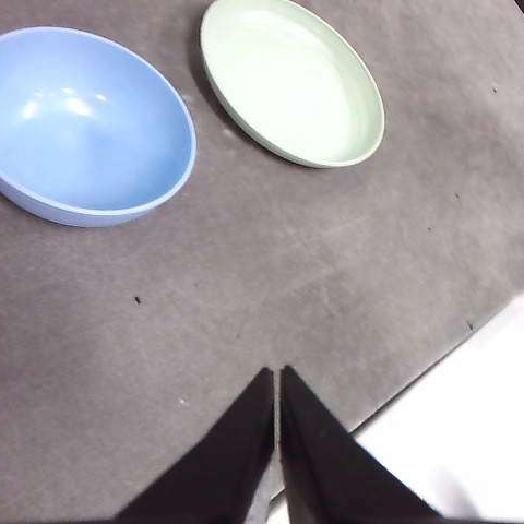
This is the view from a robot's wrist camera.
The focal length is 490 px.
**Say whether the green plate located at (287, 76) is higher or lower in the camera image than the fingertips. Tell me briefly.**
In the camera image, the green plate located at (287, 76) appears higher than the fingertips.

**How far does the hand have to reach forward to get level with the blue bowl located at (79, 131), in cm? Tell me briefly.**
25.3 cm more.

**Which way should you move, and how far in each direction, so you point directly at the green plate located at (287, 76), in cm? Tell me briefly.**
I'd say 0.9 cm to the right and 7.1 cm up.

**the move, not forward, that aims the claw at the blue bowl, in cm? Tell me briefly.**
Move 14.0 cm to the left and 3.5 cm up.

